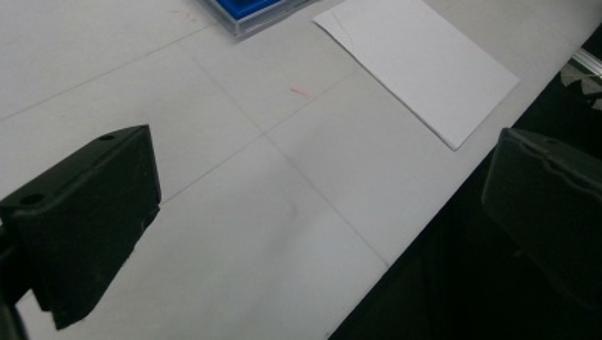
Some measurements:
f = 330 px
The paper near x=419, y=63 sits 0.260 metres from the camera.
From the camera's viewpoint, the farther of the spot at pixel x=515, y=78 and the case near x=256, y=2 is the spot at pixel x=515, y=78.
The spot at pixel x=316, y=317 lies at roughly 0.165 metres from the camera.
In camera coordinates, the spot at pixel x=281, y=118 has a depth of 0.212 metres.
